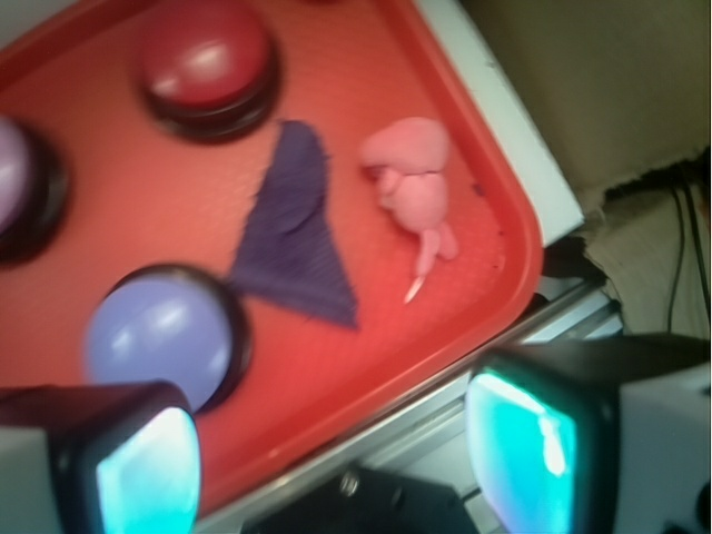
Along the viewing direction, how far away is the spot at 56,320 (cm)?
about 20.9 cm

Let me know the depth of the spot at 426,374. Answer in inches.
about 8.4 in

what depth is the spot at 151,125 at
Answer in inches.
about 8.7 in

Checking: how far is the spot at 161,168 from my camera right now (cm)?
about 22.1 cm

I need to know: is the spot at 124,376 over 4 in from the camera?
yes

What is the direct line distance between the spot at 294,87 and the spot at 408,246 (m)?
about 0.125 m

